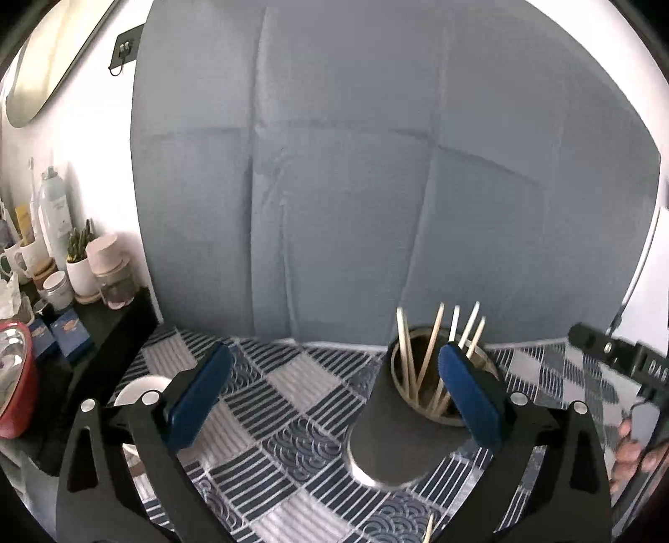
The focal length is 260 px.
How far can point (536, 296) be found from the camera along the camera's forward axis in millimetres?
356

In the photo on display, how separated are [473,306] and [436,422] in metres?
0.276

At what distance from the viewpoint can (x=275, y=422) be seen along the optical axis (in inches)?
10.76

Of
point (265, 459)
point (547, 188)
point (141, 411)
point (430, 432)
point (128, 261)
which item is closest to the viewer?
point (141, 411)

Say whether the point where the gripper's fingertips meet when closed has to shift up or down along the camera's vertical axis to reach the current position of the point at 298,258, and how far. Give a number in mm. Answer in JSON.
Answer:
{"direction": "up", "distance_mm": 53}

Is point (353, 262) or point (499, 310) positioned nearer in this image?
point (353, 262)

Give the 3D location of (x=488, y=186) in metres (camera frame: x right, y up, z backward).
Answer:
(0.194, 0.108, -0.266)

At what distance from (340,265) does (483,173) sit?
0.711 feet

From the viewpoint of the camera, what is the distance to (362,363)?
37.8 cm

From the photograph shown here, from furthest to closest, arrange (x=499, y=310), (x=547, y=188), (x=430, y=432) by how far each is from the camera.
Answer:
(x=499, y=310) → (x=547, y=188) → (x=430, y=432)

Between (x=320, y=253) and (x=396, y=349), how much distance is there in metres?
0.160

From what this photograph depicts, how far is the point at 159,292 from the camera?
34.8 centimetres

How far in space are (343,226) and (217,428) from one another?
0.952 feet

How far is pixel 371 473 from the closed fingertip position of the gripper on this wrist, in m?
0.197

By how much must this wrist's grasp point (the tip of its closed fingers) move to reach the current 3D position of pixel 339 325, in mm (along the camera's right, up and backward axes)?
(9, -43, -245)

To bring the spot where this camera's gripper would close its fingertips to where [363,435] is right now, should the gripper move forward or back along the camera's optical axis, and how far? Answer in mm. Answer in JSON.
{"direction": "forward", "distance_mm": 75}

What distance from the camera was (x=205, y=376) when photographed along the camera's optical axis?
8.2cm

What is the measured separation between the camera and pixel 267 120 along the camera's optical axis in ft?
0.775

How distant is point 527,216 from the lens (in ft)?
0.931

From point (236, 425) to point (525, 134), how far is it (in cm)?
51.8

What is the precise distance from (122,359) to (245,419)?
20.9 centimetres

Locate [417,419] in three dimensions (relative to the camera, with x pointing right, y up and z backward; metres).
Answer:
(0.055, -0.097, -0.144)

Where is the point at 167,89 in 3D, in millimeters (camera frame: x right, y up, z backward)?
(-202, 223, -204)

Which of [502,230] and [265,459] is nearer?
[265,459]

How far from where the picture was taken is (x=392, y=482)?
20.6 cm

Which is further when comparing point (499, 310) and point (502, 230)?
point (499, 310)

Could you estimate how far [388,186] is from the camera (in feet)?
0.893
